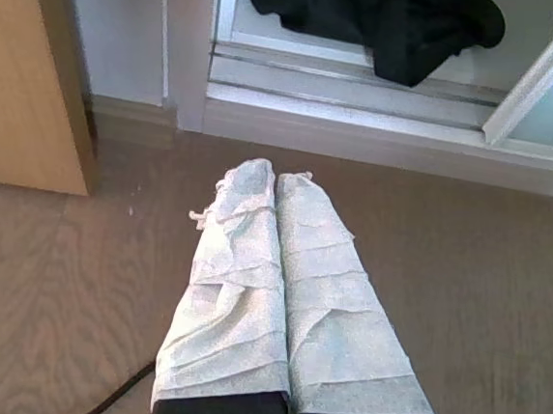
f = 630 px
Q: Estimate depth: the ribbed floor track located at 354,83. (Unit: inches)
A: ~31.1 in
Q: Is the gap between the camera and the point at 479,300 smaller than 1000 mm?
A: yes
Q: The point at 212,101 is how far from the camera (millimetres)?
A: ~758 mm
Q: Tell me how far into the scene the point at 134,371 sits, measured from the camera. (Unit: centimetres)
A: ~66.3 cm
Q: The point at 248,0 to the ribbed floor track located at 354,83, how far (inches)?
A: ~6.6 in
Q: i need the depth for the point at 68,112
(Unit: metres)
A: ~0.565 m
